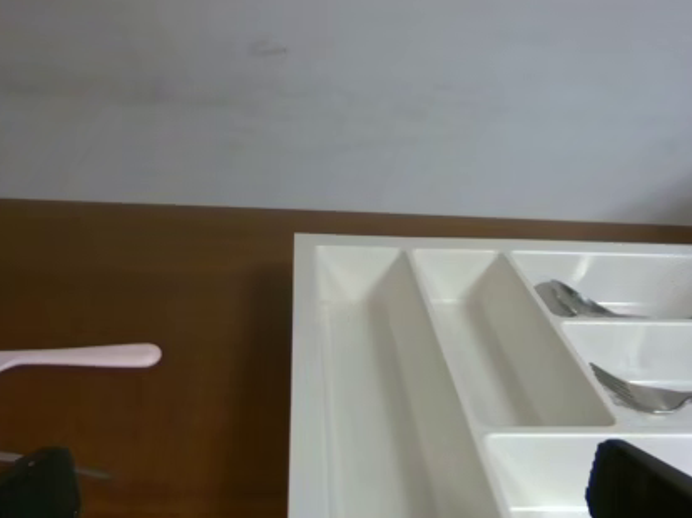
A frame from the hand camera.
Do the jaws appear to the left of the metal spoon at (564, 293)? True or false?
Answer: true
How must the metal spoon at (564, 293) translate in the camera frame (left/right, up/down, forward/back) to arrive where the fork at (646, 398) is?
Answer: right: 2.1 centimetres, down: 7.0 centimetres, back: 8.5 centimetres
